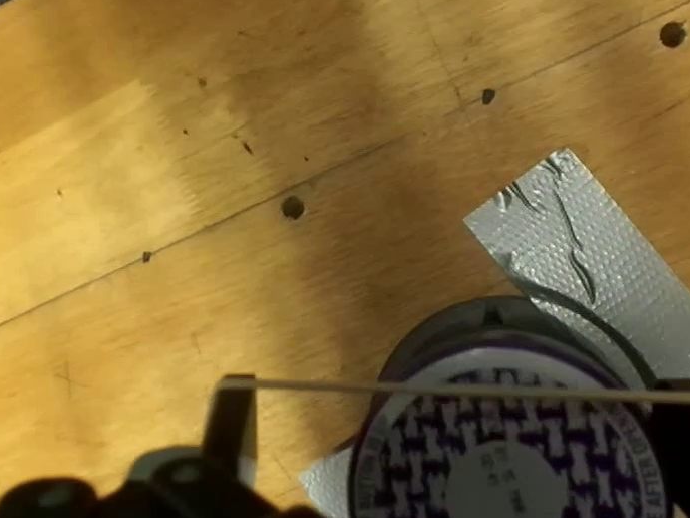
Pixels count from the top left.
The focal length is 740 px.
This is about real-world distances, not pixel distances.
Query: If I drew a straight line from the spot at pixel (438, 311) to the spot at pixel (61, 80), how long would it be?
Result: Roughly 19.9 cm
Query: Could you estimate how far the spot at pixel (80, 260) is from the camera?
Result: Roughly 32.5 cm
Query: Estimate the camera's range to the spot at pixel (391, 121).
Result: Roughly 29.9 cm
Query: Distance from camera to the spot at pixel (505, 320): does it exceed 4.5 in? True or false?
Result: True
